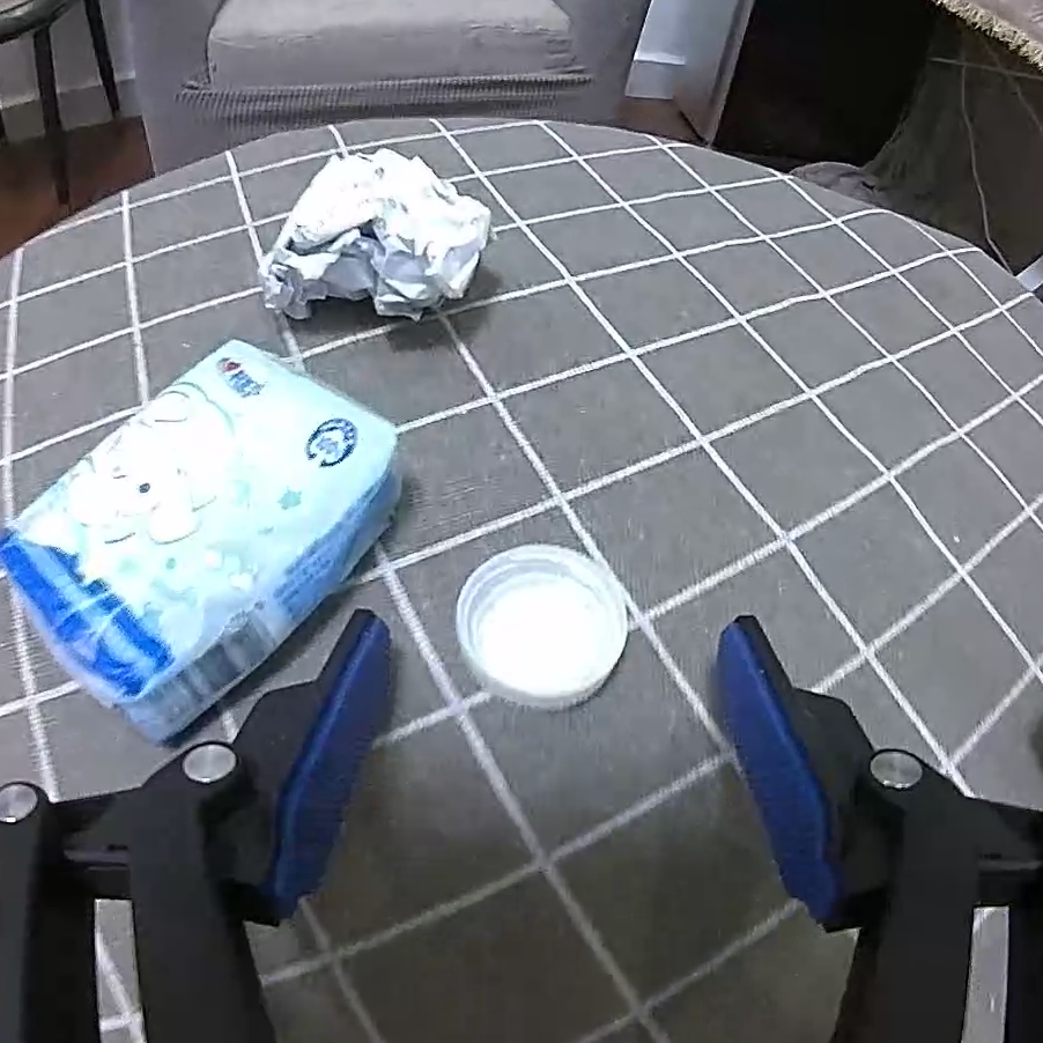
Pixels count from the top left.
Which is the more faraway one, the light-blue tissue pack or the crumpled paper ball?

the crumpled paper ball

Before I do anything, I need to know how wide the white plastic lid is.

around 1.3 inches

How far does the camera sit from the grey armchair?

around 30.5 inches

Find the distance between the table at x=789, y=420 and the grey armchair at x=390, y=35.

around 32.6 inches

